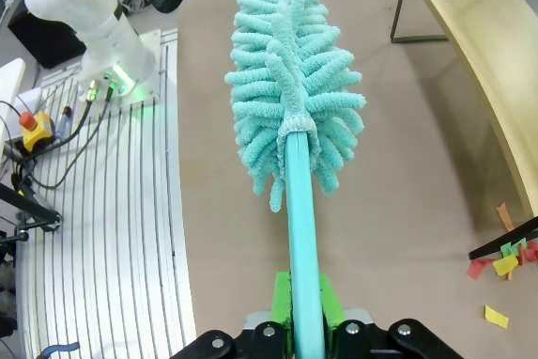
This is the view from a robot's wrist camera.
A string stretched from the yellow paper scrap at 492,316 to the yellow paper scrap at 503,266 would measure 7 cm.
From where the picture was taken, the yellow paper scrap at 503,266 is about 40 cm away.
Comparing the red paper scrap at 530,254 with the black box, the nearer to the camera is the red paper scrap.
